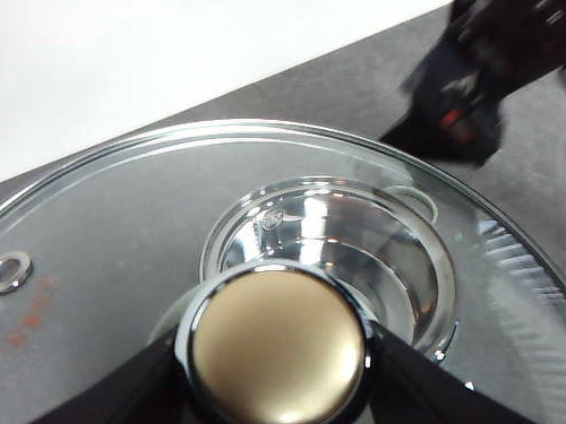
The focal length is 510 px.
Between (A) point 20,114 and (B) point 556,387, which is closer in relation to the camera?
(B) point 556,387

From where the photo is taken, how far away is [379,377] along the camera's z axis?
11.0 cm

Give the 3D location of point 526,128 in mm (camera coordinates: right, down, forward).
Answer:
(381, -130, 821)

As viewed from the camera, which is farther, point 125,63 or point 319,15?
point 319,15

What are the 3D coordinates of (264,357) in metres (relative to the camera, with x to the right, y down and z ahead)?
(-0.004, 0.030, 0.103)

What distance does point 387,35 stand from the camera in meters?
1.04

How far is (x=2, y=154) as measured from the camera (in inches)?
28.06

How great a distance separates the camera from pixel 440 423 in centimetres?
8.3

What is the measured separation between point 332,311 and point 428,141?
300 millimetres

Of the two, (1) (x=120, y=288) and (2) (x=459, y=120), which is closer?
(2) (x=459, y=120)

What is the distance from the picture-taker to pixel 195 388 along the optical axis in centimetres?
10.0

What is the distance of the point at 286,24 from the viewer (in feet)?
2.90

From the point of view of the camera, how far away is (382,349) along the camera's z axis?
0.11 m

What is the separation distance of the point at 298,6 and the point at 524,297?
2.555 ft

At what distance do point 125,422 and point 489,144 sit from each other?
0.33 meters

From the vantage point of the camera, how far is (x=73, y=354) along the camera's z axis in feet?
1.74

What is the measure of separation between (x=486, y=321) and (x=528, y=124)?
1.267 ft

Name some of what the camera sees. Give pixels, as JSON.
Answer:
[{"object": "lid", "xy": [110, 248]}]
